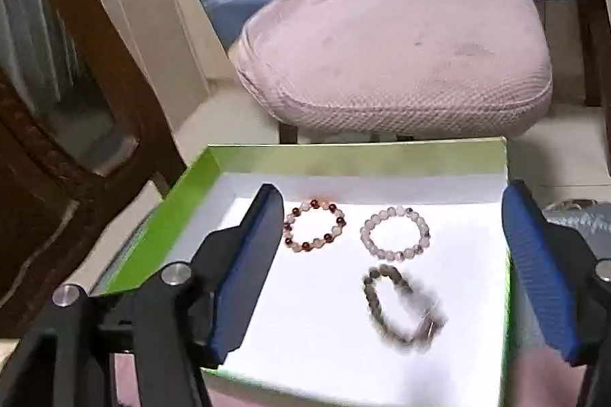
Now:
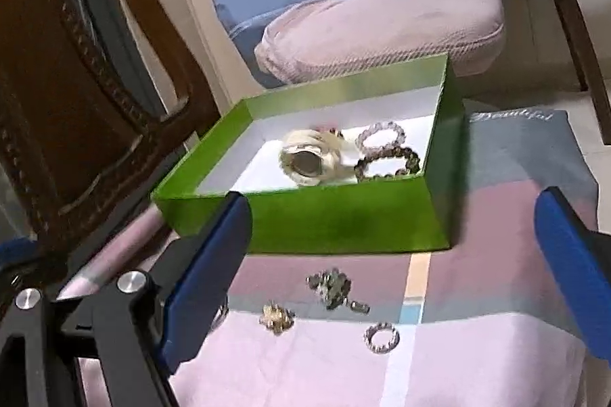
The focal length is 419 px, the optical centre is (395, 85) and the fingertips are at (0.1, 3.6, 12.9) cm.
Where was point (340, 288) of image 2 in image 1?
out of view
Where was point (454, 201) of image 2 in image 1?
[509, 378]
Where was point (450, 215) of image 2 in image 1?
[505, 401]
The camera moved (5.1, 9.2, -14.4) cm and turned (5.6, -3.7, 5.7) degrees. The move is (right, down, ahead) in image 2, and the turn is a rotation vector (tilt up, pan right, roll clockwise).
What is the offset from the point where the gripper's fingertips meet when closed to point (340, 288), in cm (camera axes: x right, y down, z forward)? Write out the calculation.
Match in image 1: out of view, so can't triangulate
Depth ≈ 27.7 cm
Right of the camera ≈ -4.0 cm
Down from the camera ≈ 14.8 cm
Offset = (right, down, depth) - fingertips = (-4.0, 14.8, 27.7) - (0.1, 3.6, 12.9) = (-4.1, 11.2, 14.8) cm
Between the fingers? no
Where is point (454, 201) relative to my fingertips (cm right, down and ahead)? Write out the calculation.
Match in image 1: (509, 378)
Lens distortion: too large to triangulate
Depth ≈ 32.8 cm
Right of the camera ≈ 4.8 cm
Down from the camera ≈ 9.4 cm
Offset = (right, down, depth) - fingertips = (4.8, 9.4, 32.8) - (0.1, 3.6, 12.9) = (4.7, 5.8, 19.9) cm
Between the fingers? no
